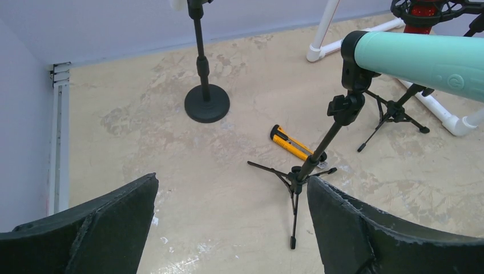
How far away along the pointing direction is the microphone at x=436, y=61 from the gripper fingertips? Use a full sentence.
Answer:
In the gripper's forward direction, the gap from the tips to the microphone at x=436, y=61 measures 6.4 cm.
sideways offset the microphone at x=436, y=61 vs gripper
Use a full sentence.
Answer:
In the left-right direction, the microphone at x=436, y=61 is displaced from the claw by 13.4 cm right.
